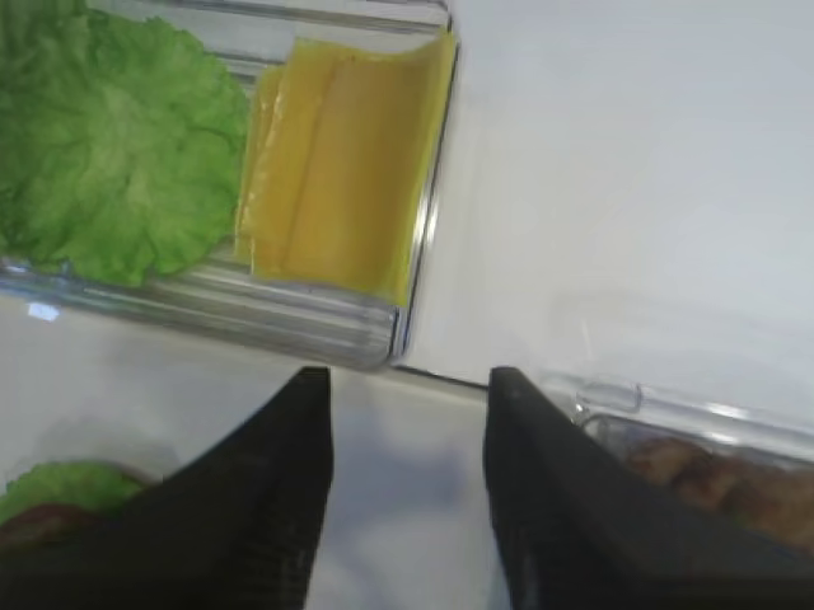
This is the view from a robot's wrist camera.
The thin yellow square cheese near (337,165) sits 0.163 meters from the gripper's fingertips.
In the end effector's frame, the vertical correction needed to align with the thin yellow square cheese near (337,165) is 0.026 meters up.
